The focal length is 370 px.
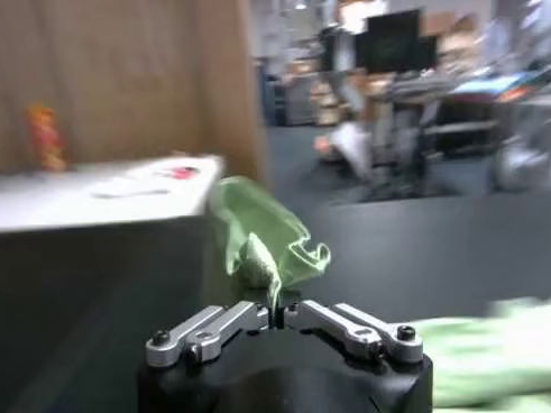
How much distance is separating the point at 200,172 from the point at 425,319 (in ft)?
2.396

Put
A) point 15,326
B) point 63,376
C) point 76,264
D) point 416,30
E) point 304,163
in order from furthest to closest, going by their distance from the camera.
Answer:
point 304,163 > point 416,30 > point 76,264 > point 15,326 > point 63,376

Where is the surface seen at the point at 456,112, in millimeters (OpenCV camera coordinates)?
(1843, -957, 3845)

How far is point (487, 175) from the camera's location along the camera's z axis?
3.140 m

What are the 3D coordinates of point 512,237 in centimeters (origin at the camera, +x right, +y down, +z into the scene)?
(31.3, 4.1, 50.0)

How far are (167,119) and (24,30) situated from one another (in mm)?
590

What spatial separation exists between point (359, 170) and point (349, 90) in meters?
1.013

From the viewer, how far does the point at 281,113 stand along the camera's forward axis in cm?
676.7

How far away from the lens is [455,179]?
315.8cm

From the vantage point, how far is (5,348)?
365 mm

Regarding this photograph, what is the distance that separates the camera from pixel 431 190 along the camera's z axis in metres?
2.953

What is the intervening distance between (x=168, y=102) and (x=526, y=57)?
2.528 m

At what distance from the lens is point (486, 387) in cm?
26.9

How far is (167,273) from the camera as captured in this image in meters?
0.488

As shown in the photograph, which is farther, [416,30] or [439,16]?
[439,16]

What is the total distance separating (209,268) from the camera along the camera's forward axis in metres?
0.489

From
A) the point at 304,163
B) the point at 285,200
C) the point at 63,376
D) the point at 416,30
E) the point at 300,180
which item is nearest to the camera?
the point at 63,376

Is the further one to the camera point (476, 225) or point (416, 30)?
point (416, 30)

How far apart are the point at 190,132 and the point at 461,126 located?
10.725 feet

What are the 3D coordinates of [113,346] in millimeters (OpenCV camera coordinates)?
(-161, 139, 357)

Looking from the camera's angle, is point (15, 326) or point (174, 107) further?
point (174, 107)

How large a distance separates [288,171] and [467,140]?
73.90 inches

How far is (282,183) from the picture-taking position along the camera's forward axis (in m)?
3.506
